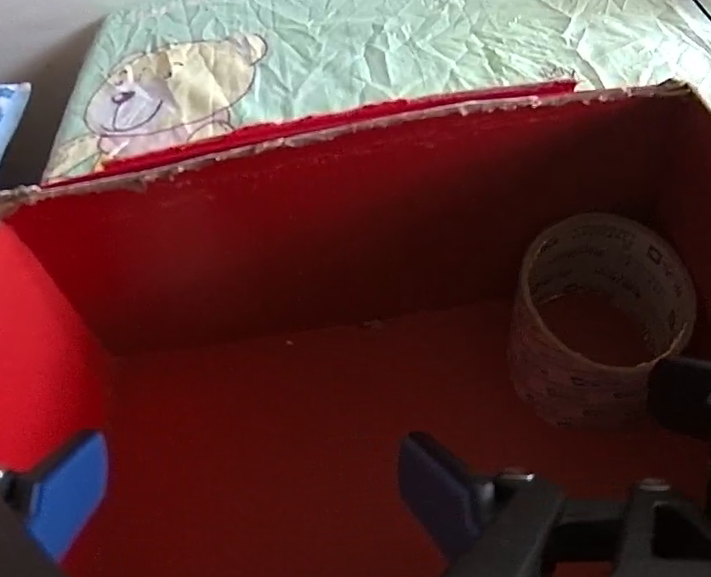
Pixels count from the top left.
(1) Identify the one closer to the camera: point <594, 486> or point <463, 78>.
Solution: point <594, 486>
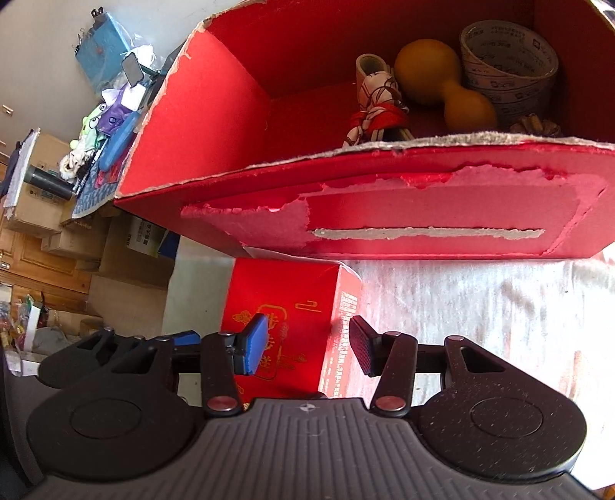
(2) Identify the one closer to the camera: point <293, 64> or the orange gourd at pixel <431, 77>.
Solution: orange gourd at pixel <431, 77>
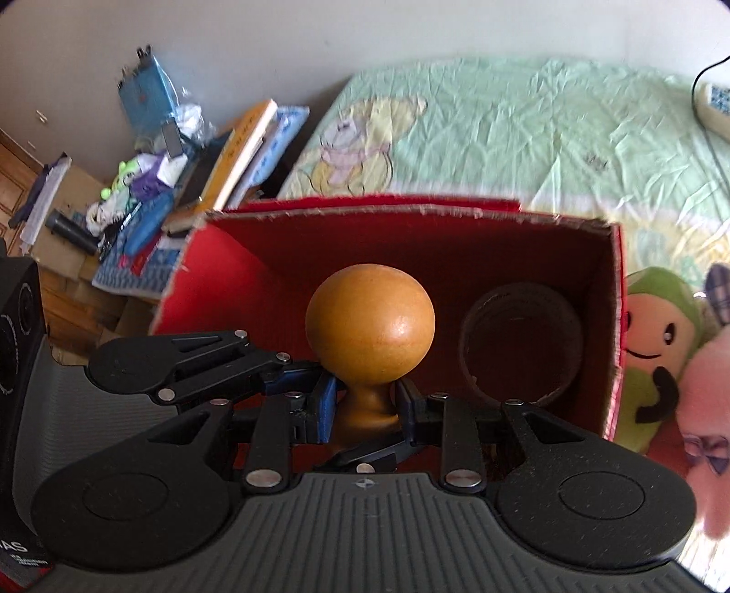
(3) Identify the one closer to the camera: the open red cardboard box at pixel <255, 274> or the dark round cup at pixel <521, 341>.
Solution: dark round cup
